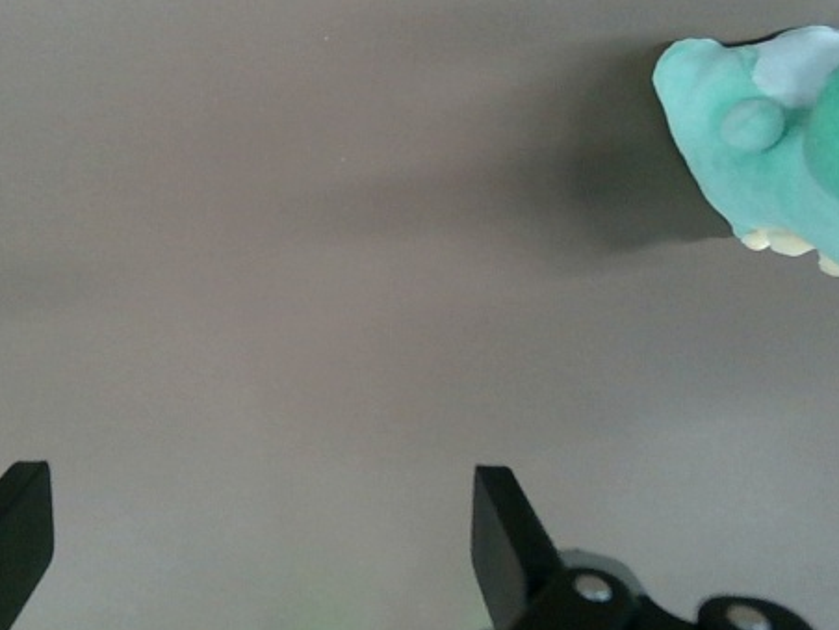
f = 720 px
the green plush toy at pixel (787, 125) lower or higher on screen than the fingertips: higher
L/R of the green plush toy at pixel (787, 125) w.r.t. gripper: right
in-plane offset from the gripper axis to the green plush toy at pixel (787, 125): right 22 cm and up 8 cm
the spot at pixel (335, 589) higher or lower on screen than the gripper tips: lower
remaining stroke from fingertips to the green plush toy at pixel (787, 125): 16 cm
